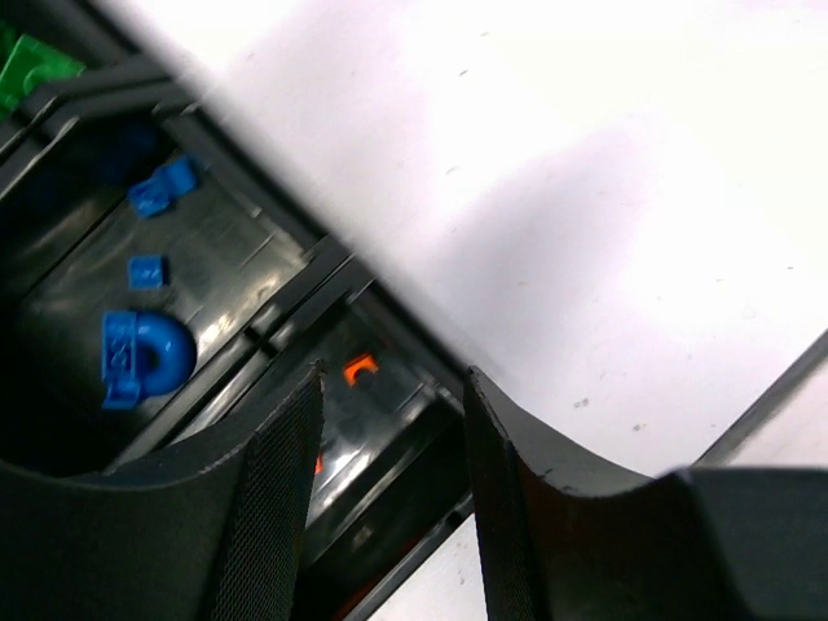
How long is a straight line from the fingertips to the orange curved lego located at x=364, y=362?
138 millimeters from the fingertips.
